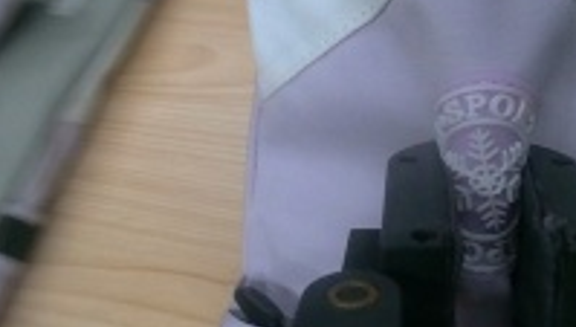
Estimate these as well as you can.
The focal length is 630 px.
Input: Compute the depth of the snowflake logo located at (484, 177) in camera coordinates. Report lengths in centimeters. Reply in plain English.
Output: The distance between the lens and the snowflake logo located at (484, 177) is 8.7 cm.
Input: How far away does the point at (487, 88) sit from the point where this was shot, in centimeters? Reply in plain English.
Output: In camera coordinates, the point at (487, 88) has a depth of 8.5 cm.
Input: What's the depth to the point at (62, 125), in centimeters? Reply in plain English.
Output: Along the camera's viewing axis, the point at (62, 125) is 27.7 cm out.
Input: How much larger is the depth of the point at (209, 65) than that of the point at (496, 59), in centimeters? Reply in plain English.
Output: The distance from the camera to the point at (209, 65) exceeds that to the point at (496, 59) by 20.7 cm.
